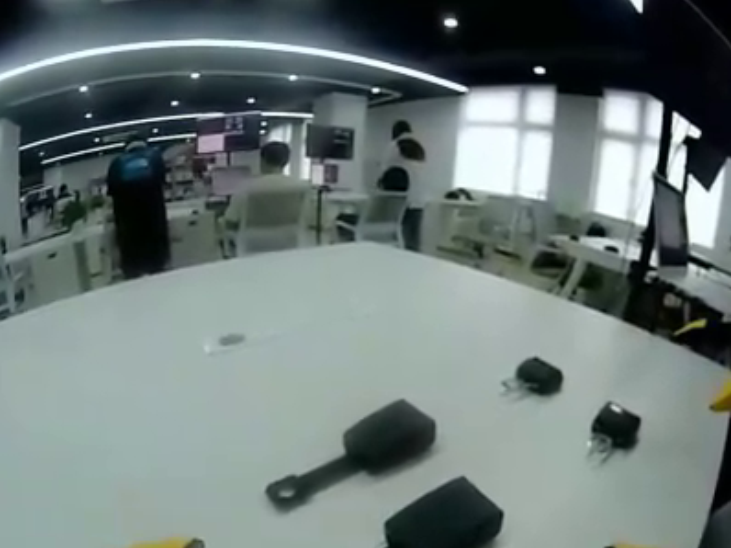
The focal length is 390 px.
Work out whether the spot at pixel (162, 434) or the spot at pixel (153, 199) is the more distant one. The spot at pixel (153, 199).
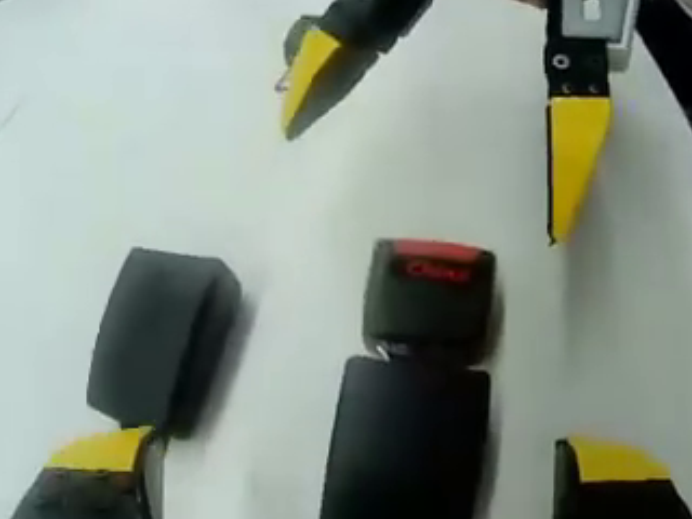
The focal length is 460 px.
Work out whether the spot at pixel (541, 85) or the spot at pixel (180, 485) is the more distant one. The spot at pixel (541, 85).
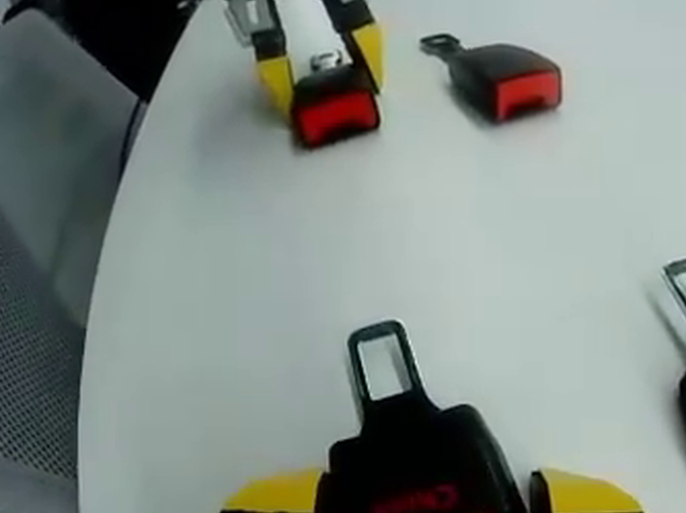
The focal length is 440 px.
Work out whether the spot at pixel (502, 339) or the spot at pixel (413, 52) is the more distant one. The spot at pixel (413, 52).
